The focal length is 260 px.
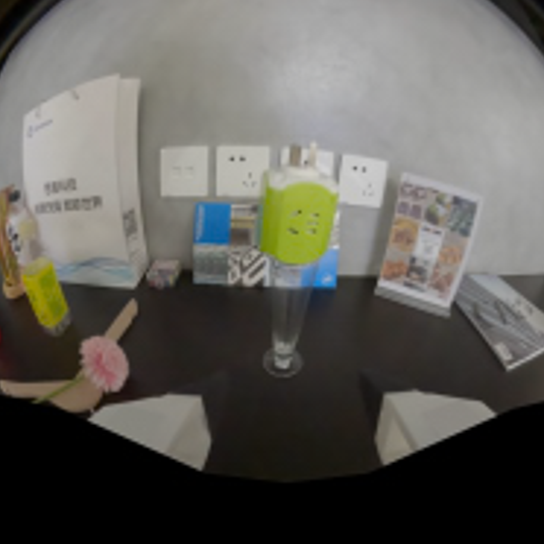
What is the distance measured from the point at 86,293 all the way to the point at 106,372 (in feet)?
0.788

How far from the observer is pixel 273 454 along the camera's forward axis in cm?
18.8

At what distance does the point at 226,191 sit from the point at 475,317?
1.614ft

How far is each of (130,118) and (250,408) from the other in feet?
1.405

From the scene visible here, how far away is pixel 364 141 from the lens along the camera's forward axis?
370mm

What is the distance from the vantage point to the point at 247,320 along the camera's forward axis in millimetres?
361

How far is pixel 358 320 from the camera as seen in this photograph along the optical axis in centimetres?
36.8

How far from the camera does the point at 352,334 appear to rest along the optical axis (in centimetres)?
33.9

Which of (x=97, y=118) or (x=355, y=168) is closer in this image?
(x=97, y=118)

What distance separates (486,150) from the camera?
355 mm

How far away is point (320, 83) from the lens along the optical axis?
32.3cm

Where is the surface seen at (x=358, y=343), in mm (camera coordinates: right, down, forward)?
(115, 99, 323)

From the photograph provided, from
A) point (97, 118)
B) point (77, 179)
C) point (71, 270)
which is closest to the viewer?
point (97, 118)

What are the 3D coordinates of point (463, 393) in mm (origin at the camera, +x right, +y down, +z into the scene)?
(236, 161, 224)

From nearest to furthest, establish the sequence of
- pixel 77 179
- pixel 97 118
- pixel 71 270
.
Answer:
1. pixel 97 118
2. pixel 77 179
3. pixel 71 270

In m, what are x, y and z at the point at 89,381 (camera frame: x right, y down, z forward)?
(-0.202, 0.125, 0.204)

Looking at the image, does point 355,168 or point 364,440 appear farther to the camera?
point 355,168

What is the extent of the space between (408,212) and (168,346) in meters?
0.413

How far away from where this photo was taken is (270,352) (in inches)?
12.11

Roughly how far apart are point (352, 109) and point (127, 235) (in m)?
0.422

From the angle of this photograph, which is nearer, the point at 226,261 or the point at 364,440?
the point at 364,440

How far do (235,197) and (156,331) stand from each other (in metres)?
0.244

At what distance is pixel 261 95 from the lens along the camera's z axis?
0.333 m
